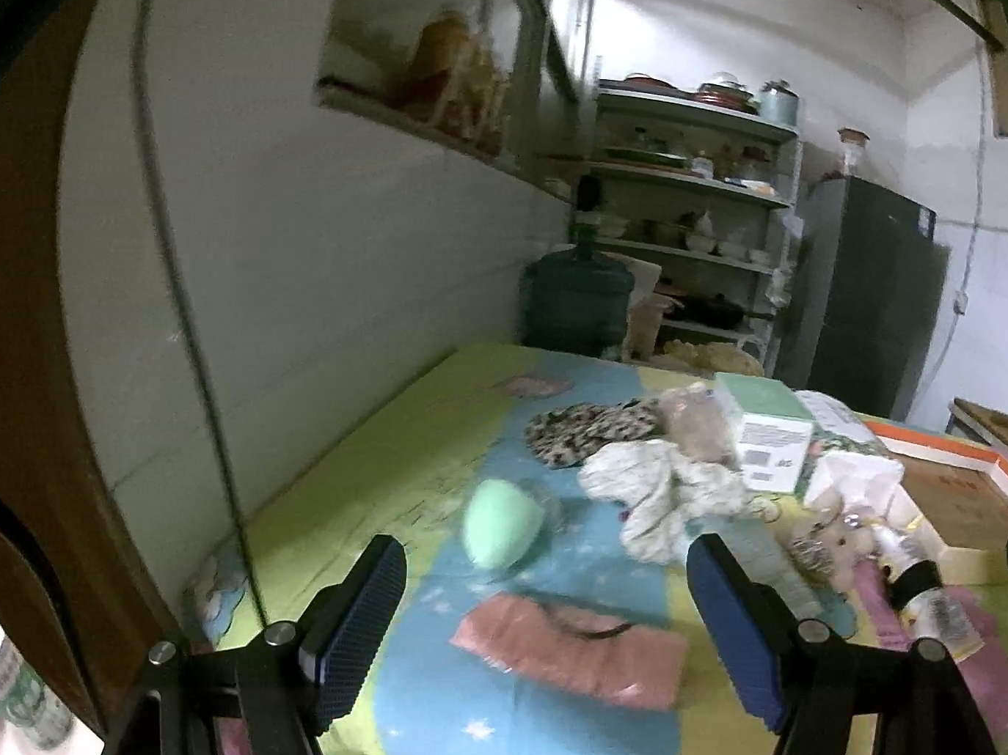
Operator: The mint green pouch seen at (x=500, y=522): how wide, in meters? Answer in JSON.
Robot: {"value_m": 0.039}
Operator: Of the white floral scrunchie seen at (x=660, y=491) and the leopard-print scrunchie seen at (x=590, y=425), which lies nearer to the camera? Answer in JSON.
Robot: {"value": "white floral scrunchie"}
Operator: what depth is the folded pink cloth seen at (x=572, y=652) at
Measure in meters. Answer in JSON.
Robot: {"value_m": 0.162}
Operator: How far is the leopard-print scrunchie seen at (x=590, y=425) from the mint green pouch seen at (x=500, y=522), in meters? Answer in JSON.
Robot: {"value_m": 0.122}
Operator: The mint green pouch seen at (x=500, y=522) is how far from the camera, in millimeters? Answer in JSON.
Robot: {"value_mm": 220}
